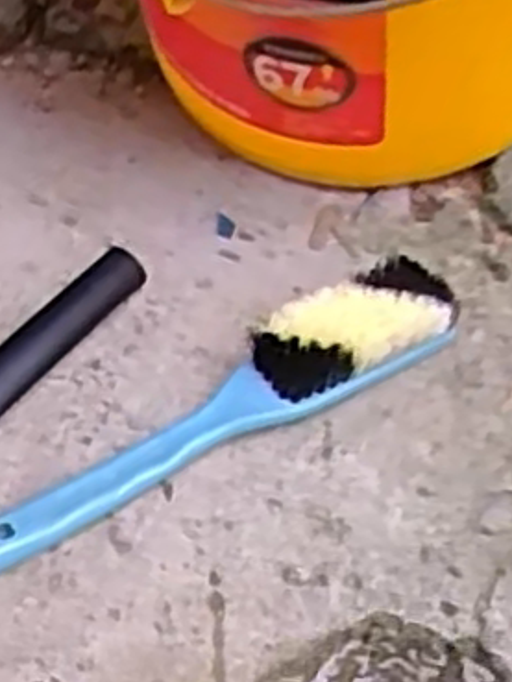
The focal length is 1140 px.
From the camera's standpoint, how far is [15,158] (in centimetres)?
58.4

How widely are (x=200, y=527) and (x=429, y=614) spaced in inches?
3.90

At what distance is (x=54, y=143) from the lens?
1.949ft

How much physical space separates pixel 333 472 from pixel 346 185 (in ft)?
0.507

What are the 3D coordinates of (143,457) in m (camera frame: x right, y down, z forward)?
(-0.047, 0.049, 0.474)

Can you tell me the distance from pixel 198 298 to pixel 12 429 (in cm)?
10.8

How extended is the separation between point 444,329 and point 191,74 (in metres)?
0.164

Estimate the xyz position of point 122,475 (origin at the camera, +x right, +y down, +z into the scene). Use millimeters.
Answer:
(-55, 56, 468)

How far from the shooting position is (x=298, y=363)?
1.606 ft

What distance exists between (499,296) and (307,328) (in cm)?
10.3

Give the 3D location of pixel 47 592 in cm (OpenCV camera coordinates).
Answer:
(-8.4, 10.1, 44.8)

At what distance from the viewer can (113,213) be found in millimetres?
562

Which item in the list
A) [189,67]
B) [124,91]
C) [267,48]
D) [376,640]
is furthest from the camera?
[124,91]

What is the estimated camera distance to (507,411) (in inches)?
19.95

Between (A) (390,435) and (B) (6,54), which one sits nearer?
(A) (390,435)

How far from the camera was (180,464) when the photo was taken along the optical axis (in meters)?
0.480

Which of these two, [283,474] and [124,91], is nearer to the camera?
[283,474]

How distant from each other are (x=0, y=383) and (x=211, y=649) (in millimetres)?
149

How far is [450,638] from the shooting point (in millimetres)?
443

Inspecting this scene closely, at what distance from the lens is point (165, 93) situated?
605mm

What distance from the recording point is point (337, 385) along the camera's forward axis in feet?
1.618

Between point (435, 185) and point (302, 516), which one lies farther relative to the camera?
point (435, 185)

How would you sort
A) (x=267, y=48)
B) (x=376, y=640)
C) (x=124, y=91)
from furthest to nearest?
(x=124, y=91) > (x=267, y=48) > (x=376, y=640)
